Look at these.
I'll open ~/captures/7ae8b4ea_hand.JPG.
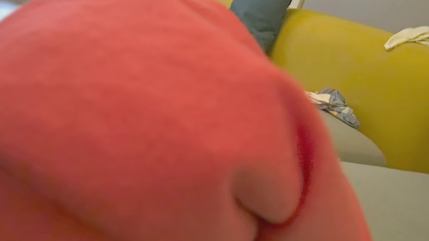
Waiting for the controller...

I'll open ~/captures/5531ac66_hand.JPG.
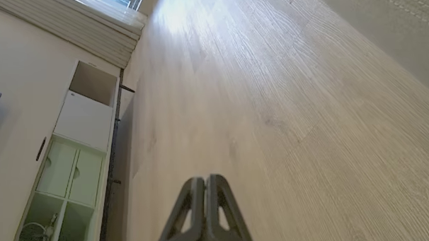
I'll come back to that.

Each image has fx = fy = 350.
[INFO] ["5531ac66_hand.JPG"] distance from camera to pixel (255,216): 0.867 m
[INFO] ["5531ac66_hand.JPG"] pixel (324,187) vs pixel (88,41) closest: Pixel (324,187)
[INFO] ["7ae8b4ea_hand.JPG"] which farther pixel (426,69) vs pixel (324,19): Pixel (324,19)
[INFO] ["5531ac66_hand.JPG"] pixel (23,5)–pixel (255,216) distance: 3.372 m
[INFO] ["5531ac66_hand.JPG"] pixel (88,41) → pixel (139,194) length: 2.334 m
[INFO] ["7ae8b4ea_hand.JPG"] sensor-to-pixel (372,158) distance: 1.002 m
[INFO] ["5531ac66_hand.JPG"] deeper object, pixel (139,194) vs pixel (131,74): Pixel (131,74)
